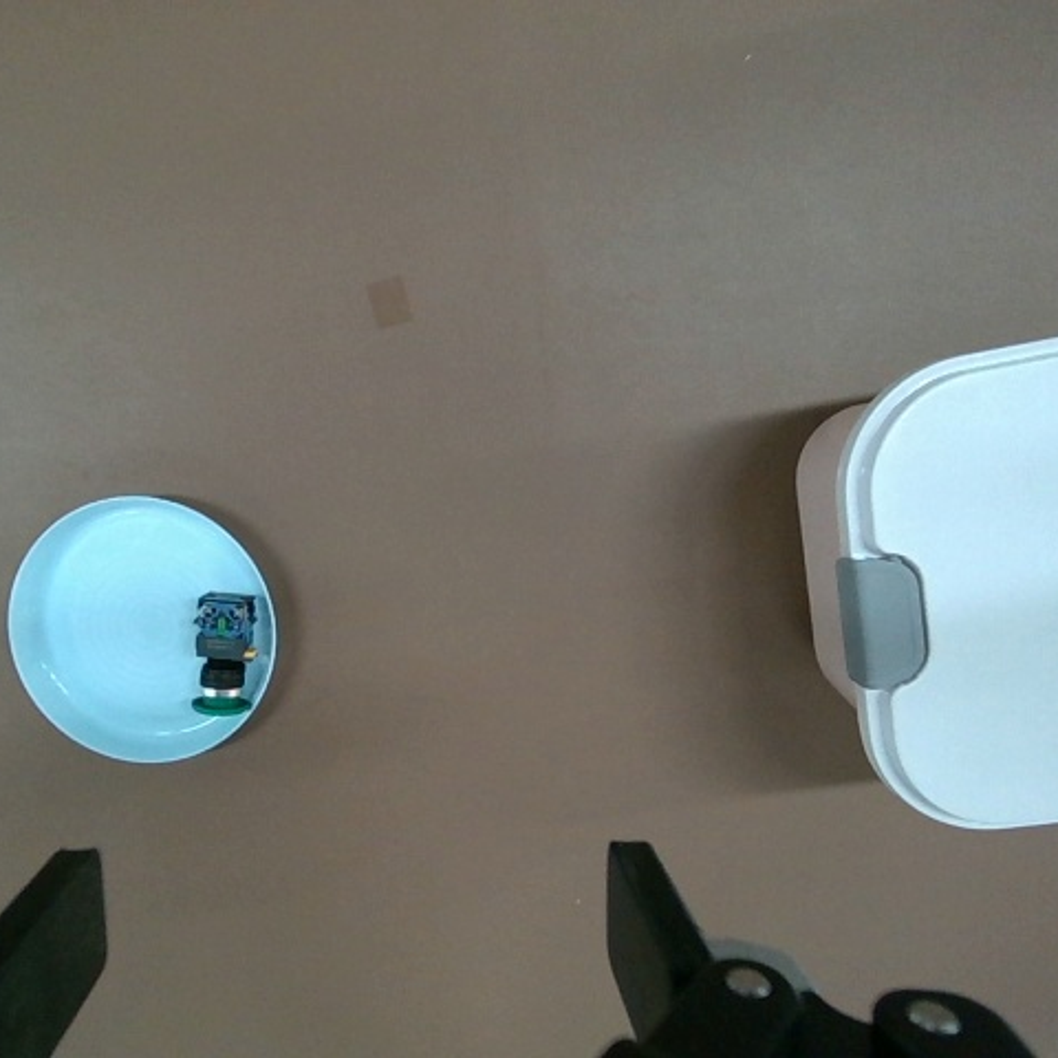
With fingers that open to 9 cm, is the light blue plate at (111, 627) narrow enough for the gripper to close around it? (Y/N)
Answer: N
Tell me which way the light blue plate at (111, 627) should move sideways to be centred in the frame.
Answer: right
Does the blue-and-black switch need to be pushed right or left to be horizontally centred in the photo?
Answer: right
